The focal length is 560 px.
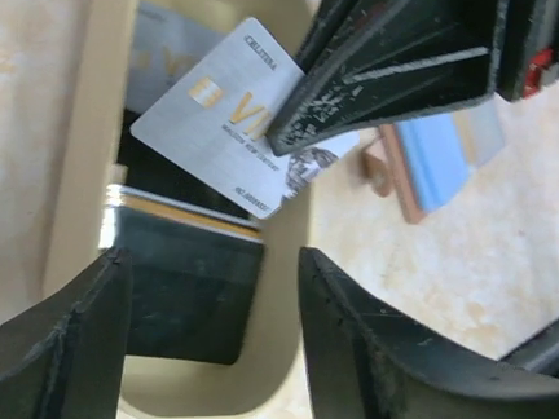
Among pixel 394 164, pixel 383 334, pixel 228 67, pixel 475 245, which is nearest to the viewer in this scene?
pixel 383 334

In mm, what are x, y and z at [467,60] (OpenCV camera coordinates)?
(63, -51, 197)

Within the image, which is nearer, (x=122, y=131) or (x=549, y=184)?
(x=122, y=131)

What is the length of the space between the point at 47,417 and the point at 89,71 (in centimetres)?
15.5

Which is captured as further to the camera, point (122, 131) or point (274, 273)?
point (274, 273)

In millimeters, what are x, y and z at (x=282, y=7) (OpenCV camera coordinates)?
(1, -93, 256)

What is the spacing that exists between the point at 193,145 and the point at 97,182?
4.0 centimetres

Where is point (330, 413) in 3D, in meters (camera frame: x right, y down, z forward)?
(0.009, 0.038, 0.107)

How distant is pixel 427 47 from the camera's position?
0.192 meters

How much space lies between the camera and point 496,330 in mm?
454

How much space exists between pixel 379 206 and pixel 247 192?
0.157 metres

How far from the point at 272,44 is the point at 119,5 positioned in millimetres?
55

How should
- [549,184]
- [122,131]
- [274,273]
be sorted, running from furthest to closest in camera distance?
[549,184] > [274,273] > [122,131]

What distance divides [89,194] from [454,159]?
29.2cm

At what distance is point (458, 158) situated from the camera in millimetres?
411

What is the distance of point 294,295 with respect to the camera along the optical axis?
0.239 metres

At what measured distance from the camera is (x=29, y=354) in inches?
2.92

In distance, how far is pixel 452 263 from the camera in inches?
16.34

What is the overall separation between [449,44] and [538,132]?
40.0 centimetres

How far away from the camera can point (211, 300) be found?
23.4 cm

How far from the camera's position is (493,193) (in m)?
0.469

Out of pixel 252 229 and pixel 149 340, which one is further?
pixel 252 229

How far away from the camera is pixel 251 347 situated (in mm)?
246
